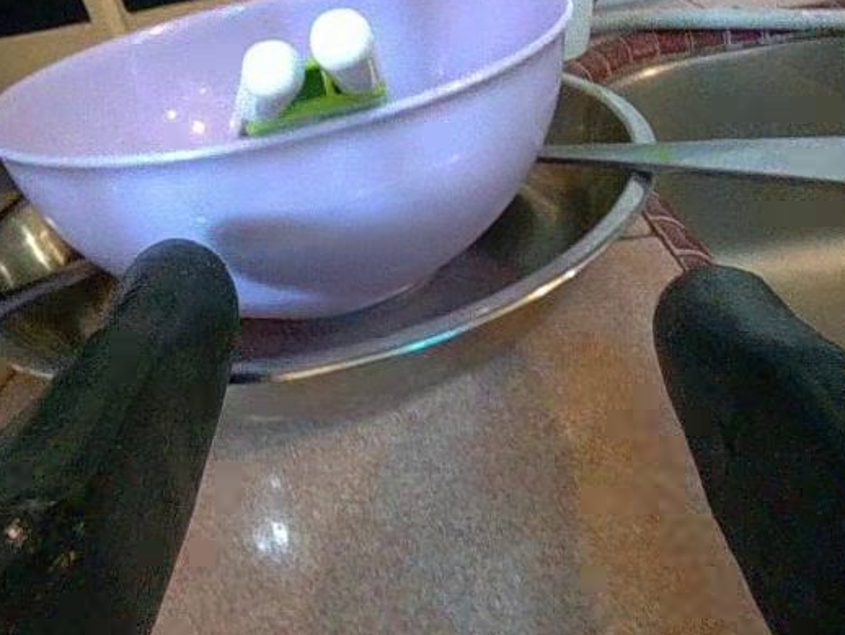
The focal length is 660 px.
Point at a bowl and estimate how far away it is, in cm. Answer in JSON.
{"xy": [330, 214], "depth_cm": 12.0}
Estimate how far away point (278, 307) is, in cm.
14.4
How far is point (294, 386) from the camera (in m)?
0.122
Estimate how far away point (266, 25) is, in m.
0.216
